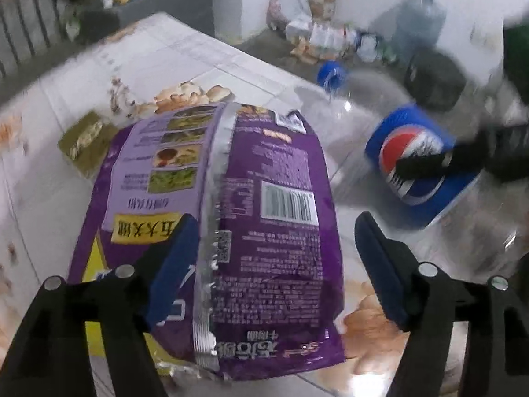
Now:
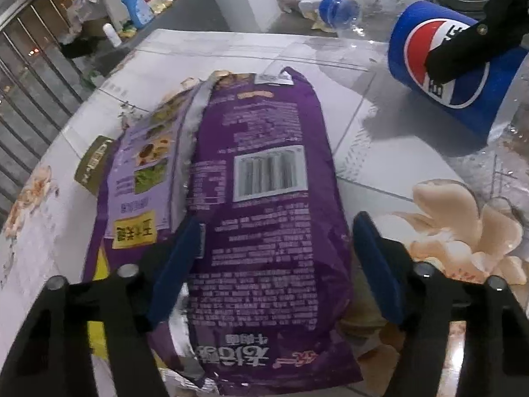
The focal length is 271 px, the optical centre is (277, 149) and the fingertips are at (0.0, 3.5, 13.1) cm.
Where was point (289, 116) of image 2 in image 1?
[302, 167]
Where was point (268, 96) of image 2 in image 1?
[288, 141]
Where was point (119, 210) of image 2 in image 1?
[126, 205]
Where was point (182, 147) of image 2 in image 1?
[213, 162]
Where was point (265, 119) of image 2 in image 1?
[286, 163]
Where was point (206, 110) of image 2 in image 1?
[235, 134]
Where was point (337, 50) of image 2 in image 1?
[326, 112]
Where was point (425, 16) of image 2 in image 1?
[407, 121]
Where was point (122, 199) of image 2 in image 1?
[130, 194]
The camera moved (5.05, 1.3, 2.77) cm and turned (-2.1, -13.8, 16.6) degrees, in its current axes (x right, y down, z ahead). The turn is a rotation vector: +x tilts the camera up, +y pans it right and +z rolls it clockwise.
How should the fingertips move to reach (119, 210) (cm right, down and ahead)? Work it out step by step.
Same point in image 1: (126, 205)
Lens distortion: too large to triangulate
Depth ≈ 13.5 cm
Right of the camera ≈ -9.2 cm
Down from the camera ≈ 3.6 cm
From the fingertips = (right, down, depth) − fingertips = (-9.2, 3.6, 13.5) − (0.0, 3.5, 13.1) = (-9.2, 0.1, 0.4) cm
Between the fingers? no
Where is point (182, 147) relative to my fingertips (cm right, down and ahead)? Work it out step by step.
Same point in image 1: (213, 162)
Lens distortion: small
Corrected for the turn = (213, 162) rotated by (2.1, 13.8, -16.6) degrees = (283, 160)
Shift in x = 283 − 182 = 101 px
Pixels from centre = 283 − 277 = 6 px
Depth = (focal length × move right − pixels from centre × move ahead) ÷ shift = (271 × 5.05 − 6 × 2.77) ÷ 101 = (1368.55 − 16.62) ÷ 101 = 1351.93 ÷ 101 = 13.4 cm
Right of the camera ≈ -4.9 cm
Down from the camera ≈ -0.1 cm
From the fingertips = (right, down, depth) − fingertips = (-4.9, -0.1, 13.4) − (0.0, 3.5, 13.1) = (-4.9, -3.6, 0.3) cm
Between the fingers? no
